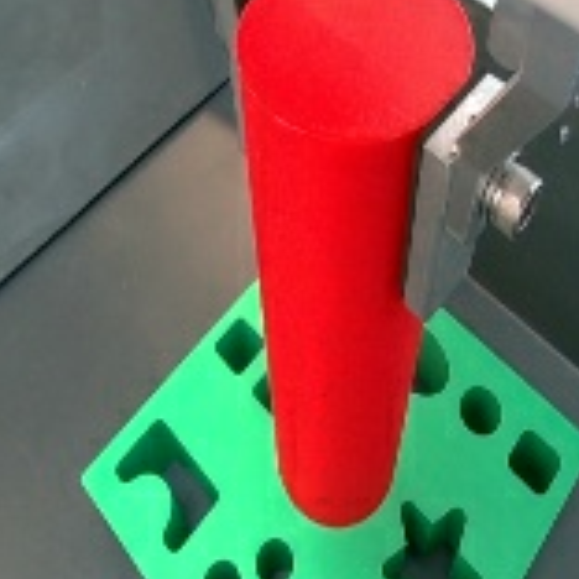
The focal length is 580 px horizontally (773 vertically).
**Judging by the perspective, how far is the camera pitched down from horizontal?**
Approximately 53 degrees.

